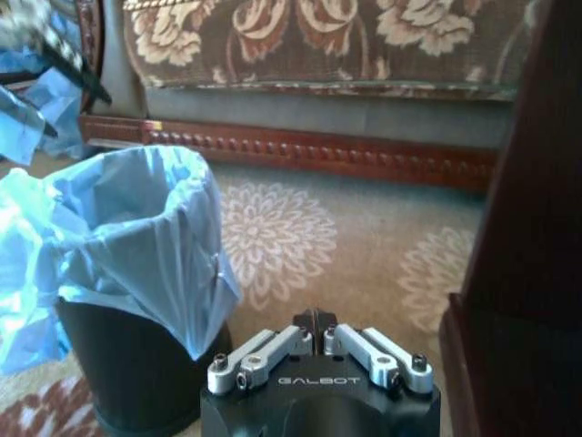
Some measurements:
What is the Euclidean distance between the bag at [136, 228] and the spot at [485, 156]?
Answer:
Approximately 0.790 m.
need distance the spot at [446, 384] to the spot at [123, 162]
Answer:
Approximately 0.587 m.
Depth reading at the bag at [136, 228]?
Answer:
Approximately 0.319 m.
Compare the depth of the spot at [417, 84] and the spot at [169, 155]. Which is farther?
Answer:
The spot at [417, 84].
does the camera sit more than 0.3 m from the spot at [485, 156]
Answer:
Yes.
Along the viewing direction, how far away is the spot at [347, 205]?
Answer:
Approximately 0.885 m.
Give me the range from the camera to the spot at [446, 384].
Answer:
Approximately 0.476 m.
